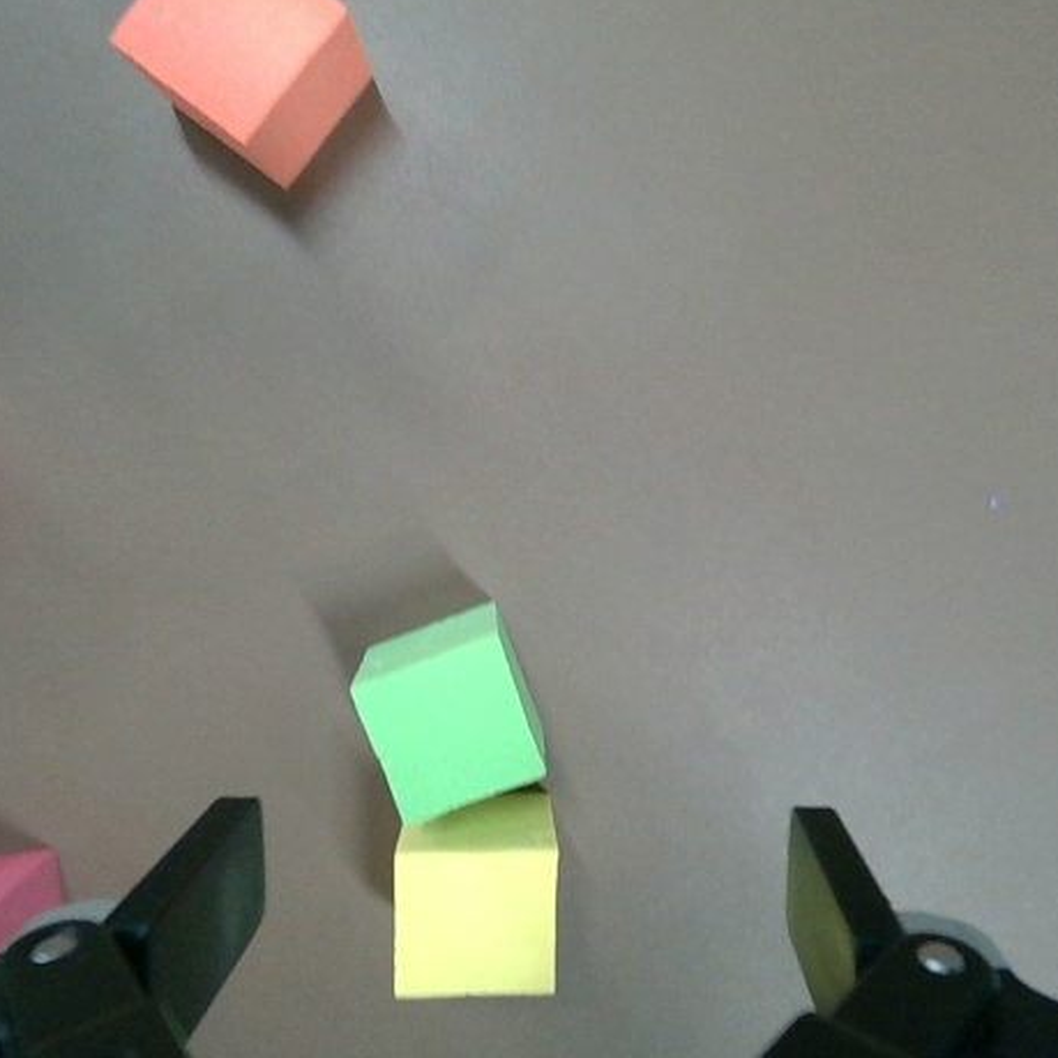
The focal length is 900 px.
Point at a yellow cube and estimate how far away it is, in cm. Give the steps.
Position in the image: (475, 867)
Edge pixels: (395, 894), (554, 894)
Size in the image = 554 − 395 = 159 px
True size ≈ 6.1 cm
Depth = focal length × true size / size in the image = 900 × 6.1 / 159 = 34.5 cm
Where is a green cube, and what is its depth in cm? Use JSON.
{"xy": [441, 694], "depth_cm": 34.0}
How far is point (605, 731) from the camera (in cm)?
40.8
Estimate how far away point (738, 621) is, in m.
0.409
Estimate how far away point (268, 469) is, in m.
0.387
